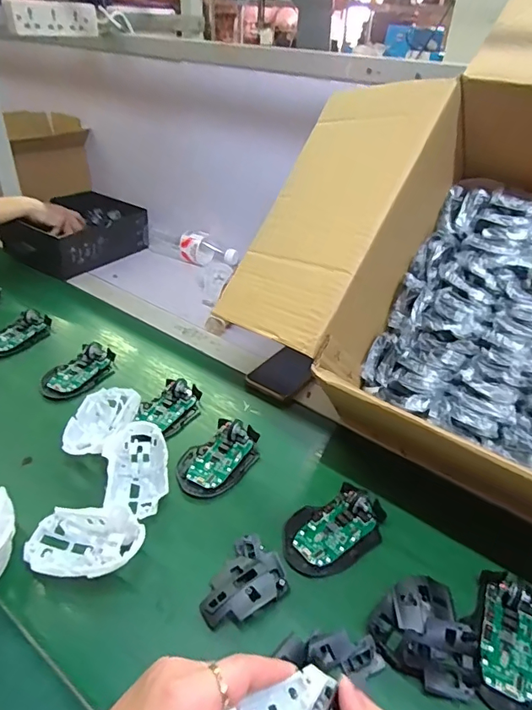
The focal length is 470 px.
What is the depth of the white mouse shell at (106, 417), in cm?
58.4
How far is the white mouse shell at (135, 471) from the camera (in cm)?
52.3
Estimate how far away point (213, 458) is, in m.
0.546
